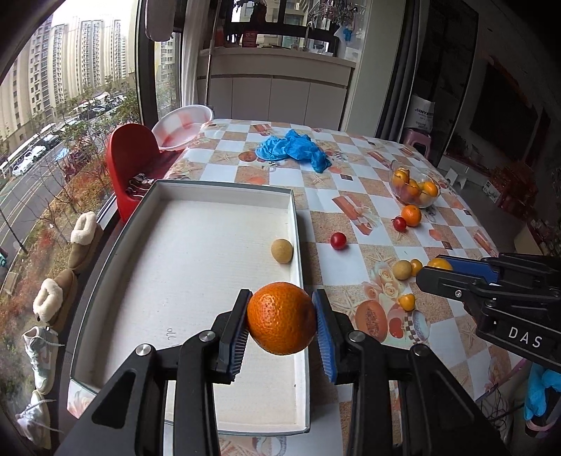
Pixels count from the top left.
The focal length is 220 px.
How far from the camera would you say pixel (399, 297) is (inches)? ~9.3 inches.
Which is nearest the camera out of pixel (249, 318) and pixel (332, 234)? Pixel (249, 318).
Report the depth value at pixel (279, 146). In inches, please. ~17.7 inches.
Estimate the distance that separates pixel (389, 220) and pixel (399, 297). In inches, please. ~6.0 inches.
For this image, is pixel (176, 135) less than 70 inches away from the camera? Yes.
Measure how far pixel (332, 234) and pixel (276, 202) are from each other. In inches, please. ~3.6 inches.
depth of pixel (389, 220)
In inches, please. ~13.4 inches.
